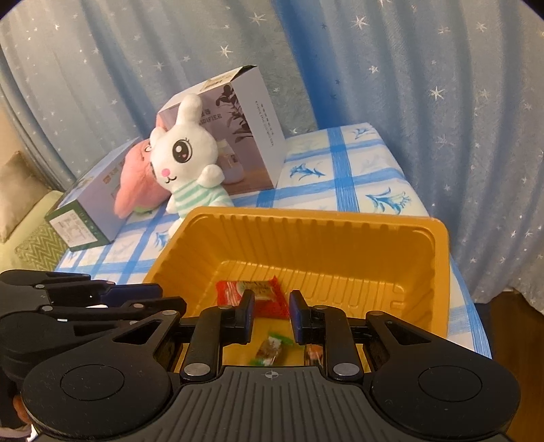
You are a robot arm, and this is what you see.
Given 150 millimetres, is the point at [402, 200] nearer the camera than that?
no
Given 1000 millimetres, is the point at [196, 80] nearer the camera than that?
yes
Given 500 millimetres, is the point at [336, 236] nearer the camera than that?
yes
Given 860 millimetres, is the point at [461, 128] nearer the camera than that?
yes
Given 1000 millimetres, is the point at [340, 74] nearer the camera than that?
yes
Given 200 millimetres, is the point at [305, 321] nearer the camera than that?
yes
